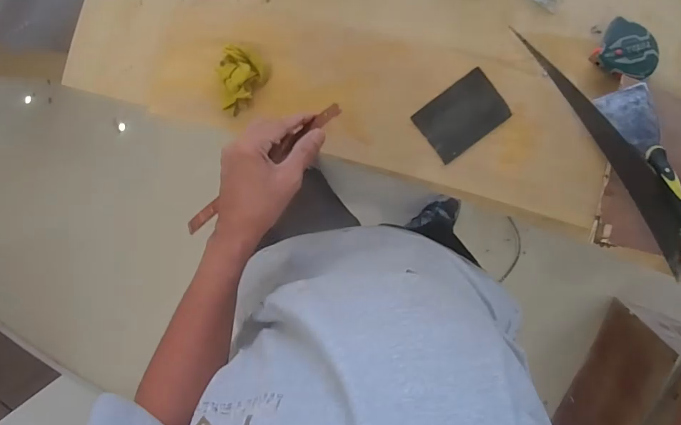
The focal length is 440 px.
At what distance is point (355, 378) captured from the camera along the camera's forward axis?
26.7 cm

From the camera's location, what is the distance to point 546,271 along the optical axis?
1374 mm

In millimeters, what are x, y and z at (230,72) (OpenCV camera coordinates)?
(-144, -183, 541)

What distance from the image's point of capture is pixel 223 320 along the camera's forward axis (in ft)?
1.360

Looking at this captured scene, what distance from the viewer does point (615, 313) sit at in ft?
4.122

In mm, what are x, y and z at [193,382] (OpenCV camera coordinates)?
(-139, 159, 375)

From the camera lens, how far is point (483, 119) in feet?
1.726

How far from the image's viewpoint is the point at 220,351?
0.407 m

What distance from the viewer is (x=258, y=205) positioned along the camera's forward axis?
1.359 ft

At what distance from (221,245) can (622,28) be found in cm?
57.8

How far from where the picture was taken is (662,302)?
1.233 metres

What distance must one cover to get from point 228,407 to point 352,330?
129mm

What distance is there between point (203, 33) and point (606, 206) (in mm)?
622

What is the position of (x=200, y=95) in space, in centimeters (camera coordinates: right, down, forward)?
(-19.8, -16.7, 58.5)

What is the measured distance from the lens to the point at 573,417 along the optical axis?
1343 millimetres

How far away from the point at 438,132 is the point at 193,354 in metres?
0.386
